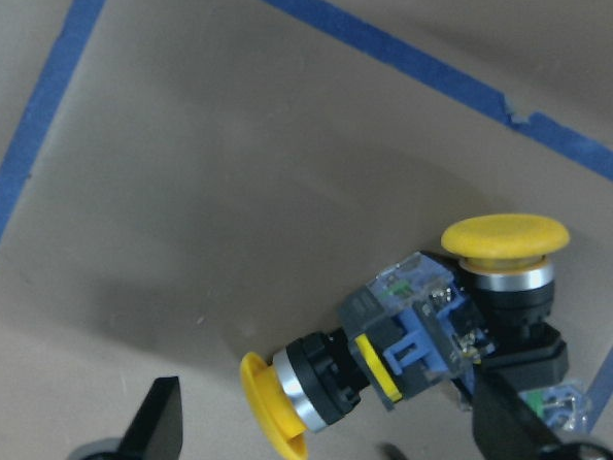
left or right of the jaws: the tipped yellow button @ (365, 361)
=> Right
